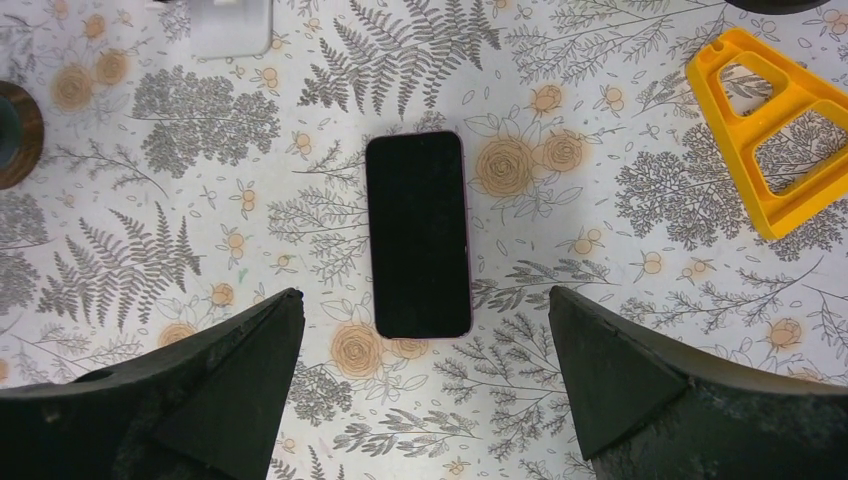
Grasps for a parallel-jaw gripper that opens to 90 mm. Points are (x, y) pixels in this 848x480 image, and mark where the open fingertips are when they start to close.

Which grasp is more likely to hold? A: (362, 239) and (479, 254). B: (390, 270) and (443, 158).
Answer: A

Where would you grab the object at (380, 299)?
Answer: [[362, 225], [480, 253]]

